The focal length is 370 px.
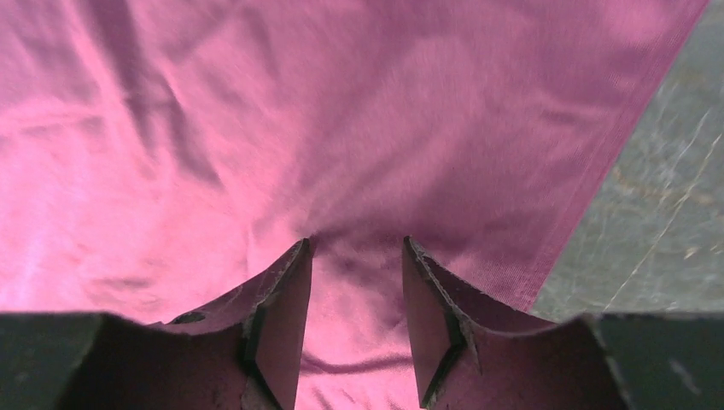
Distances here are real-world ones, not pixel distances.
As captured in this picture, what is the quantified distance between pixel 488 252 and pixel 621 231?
0.155 feet

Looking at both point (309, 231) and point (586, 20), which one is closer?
point (586, 20)

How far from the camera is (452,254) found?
15.4cm

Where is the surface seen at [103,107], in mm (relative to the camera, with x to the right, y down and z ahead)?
(-126, -49, 180)

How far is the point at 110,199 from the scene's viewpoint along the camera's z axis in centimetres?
19.3

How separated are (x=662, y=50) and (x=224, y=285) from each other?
0.202 metres

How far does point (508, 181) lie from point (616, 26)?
0.198 ft

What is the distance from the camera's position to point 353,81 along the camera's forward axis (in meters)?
0.146

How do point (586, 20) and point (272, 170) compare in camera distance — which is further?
point (272, 170)

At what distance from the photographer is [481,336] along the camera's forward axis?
4.9 cm

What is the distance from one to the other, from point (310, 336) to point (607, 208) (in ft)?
0.459

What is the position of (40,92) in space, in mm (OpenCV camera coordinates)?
(-163, -58, 187)

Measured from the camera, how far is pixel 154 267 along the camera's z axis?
197 mm

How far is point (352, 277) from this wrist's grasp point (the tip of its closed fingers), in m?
0.024

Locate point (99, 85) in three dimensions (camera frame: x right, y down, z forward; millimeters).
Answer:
(-126, -58, 177)

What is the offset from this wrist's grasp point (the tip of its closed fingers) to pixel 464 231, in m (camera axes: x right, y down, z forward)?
(0.044, -0.007, 0.000)

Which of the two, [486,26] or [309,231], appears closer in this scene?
[486,26]

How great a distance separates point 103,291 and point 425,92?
0.209 m

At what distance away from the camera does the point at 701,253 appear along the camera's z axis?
0.130 meters

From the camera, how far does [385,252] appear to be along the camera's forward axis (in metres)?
0.161

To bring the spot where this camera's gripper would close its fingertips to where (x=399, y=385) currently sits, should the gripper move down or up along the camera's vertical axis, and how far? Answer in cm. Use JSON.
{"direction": "down", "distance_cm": 6.9}

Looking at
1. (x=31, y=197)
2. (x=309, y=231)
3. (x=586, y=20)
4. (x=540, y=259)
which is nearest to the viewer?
(x=586, y=20)

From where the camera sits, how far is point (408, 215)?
15.4 cm

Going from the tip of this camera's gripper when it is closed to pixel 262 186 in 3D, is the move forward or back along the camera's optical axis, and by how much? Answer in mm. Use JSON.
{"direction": "forward", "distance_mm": 19}

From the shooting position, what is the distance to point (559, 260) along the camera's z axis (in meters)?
0.143

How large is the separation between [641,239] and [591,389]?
131 millimetres

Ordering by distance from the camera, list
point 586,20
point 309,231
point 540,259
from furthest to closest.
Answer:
point 309,231
point 540,259
point 586,20
